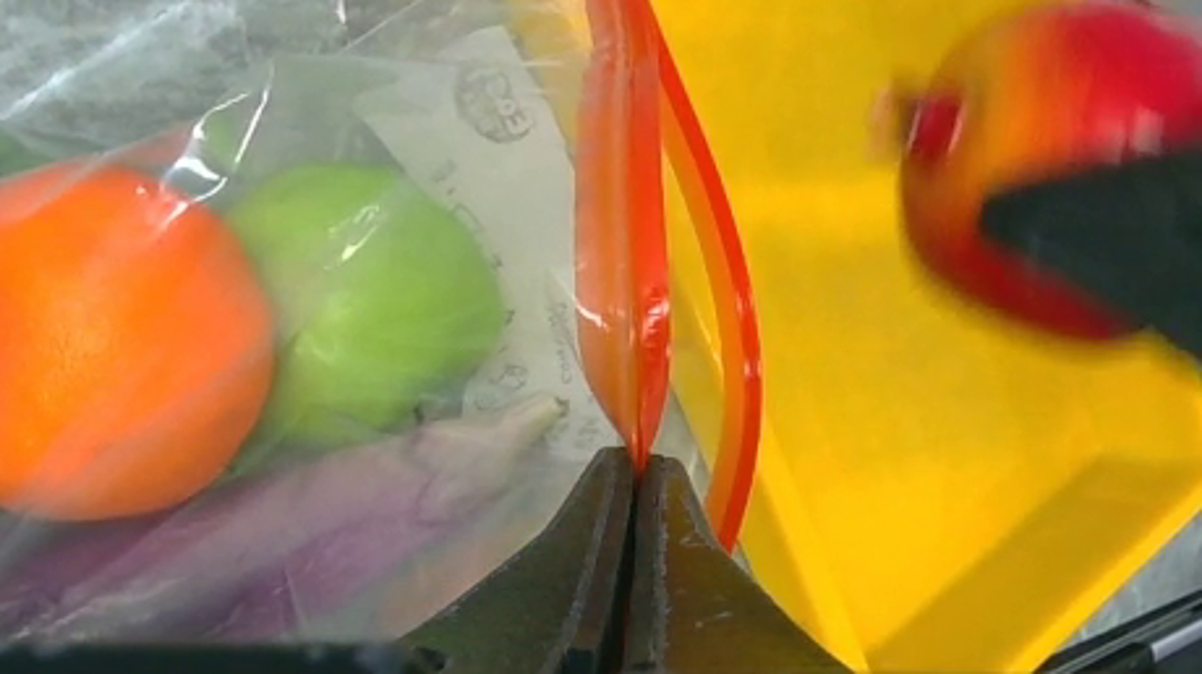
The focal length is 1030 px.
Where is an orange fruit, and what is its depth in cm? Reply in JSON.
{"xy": [90, 322], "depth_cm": 21.8}
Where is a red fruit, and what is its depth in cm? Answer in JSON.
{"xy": [1070, 87], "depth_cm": 19.0}
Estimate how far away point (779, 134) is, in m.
0.43
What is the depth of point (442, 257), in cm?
25.4
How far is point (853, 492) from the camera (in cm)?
44.8
